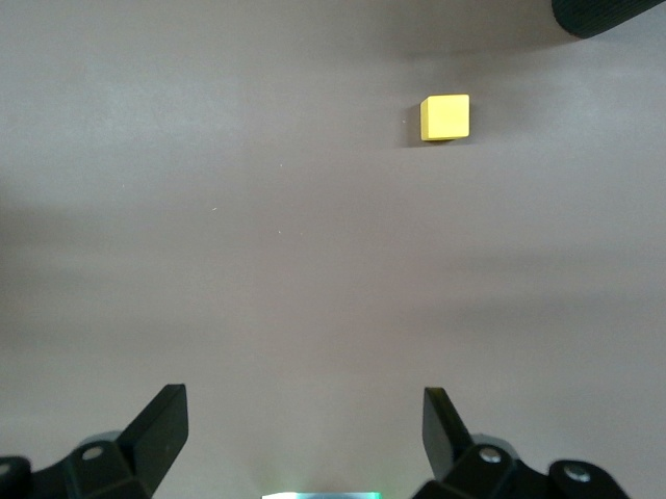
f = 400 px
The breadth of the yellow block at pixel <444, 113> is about 5.7 centimetres.
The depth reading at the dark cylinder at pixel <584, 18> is 46.3 centimetres.
